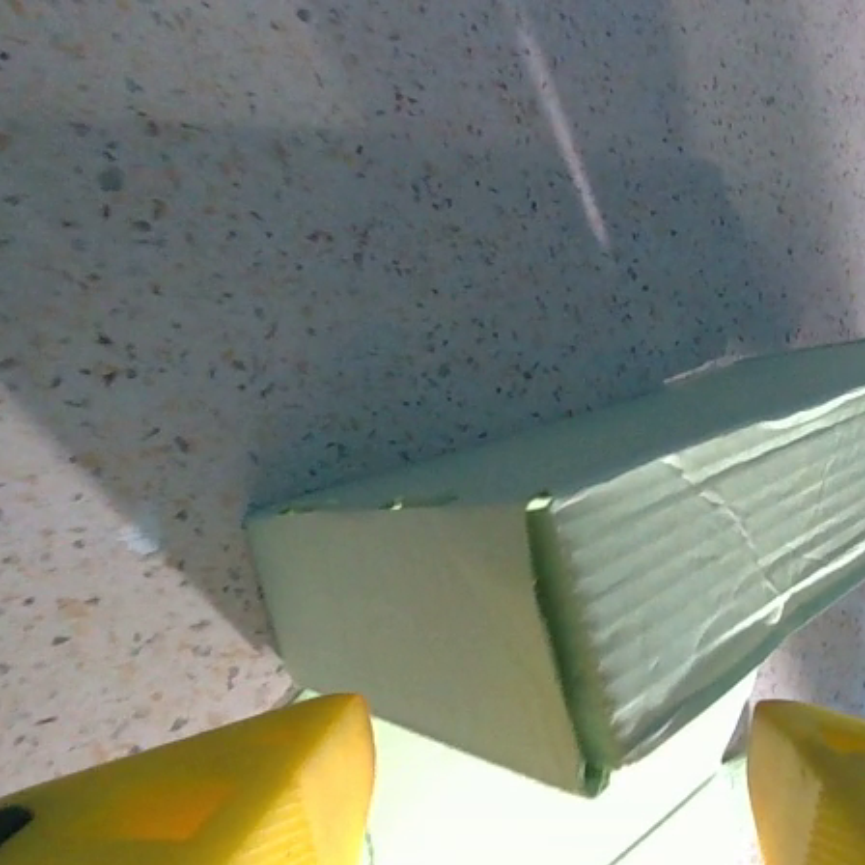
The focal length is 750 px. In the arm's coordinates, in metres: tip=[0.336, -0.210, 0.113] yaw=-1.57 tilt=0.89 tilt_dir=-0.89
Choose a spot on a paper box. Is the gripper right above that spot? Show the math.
Paper box: at (541, 597)
Where the gripper would land: (505, 719)
Gap right in the picture ~ 0.000 m
Gap up in the picture ~ 0.017 m
Picture right, in the arm's axes = (cos(yaw), sin(yaw)) = (cos(-1.57), sin(-1.57)) = (0.001, -1.000)
Picture up, in the arm's axes = (-sin(yaw), cos(yaw)) = (1.000, 0.001)
Move = gap right * picture right + gap up * picture up = 0.000 * (0.001, -1.000) + 0.017 * (1.000, 0.001) = (0.017, 0.000) m
New position = tip + move = (0.336, -0.210) + (0.017, 0.000) = (0.353, -0.210) m
Length of the move = sqrt(0.017**2 + 0.000**2) = 0.017 m
Lined up (within 0.02 m)? 0.017 < 0.02, so yes
